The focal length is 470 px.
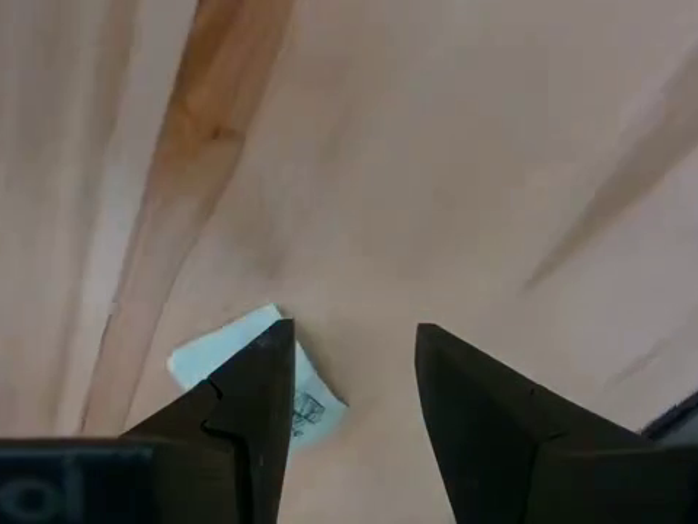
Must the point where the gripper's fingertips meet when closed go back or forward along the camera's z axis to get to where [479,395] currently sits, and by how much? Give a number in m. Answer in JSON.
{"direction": "back", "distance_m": 0.037}

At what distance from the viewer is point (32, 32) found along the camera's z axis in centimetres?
7.5

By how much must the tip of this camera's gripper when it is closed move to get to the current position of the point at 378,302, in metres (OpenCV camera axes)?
(0.005, -0.008, 0.030)

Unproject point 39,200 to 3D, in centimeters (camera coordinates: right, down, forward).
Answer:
(-6.5, -1.3, 9.4)

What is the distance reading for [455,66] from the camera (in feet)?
0.324

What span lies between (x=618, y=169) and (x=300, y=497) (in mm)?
179

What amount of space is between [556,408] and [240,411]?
0.044 meters

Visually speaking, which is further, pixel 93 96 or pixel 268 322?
pixel 268 322

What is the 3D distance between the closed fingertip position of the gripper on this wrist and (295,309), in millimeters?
30

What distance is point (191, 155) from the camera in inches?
3.79

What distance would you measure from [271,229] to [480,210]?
0.180ft

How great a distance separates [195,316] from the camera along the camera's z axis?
0.125 metres

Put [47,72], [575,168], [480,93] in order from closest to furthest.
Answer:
[47,72] < [480,93] < [575,168]

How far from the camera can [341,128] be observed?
101 millimetres

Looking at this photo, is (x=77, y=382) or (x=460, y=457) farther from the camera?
(x=77, y=382)

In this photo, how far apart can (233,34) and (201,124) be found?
18 mm

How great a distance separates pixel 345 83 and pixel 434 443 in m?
0.074

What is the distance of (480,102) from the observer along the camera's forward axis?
0.106 metres

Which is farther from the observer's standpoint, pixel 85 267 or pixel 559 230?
pixel 559 230

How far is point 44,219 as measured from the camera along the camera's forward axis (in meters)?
0.097

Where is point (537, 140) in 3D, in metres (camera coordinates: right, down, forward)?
(0.045, -0.029, 0.116)

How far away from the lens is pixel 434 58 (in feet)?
0.317

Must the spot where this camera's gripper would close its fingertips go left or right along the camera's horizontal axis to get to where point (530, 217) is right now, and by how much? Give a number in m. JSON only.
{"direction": "right", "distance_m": 0.046}

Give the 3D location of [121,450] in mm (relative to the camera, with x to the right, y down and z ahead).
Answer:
(-17, 14, 33)

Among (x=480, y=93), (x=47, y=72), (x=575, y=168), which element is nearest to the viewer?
(x=47, y=72)

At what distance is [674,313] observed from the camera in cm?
18.2

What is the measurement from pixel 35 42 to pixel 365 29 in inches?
2.29
